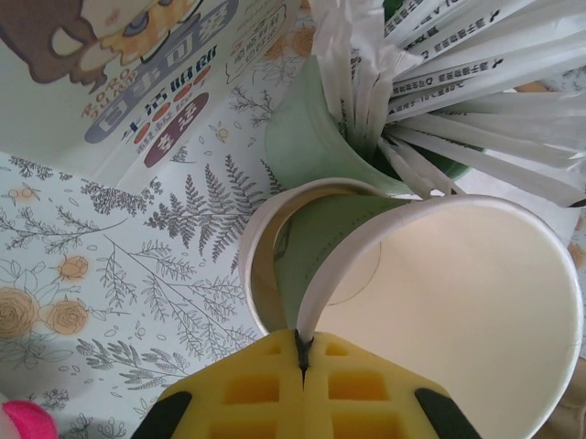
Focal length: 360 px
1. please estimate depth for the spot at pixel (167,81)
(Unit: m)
Approximately 0.176 m
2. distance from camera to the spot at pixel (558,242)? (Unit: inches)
Approximately 3.8 in
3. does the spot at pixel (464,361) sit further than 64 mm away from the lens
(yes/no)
Yes
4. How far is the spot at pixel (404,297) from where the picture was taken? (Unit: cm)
Approximately 15.7 cm
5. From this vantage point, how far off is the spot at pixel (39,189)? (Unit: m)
Approximately 0.276 m
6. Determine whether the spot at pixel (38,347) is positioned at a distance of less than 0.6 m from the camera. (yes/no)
Yes
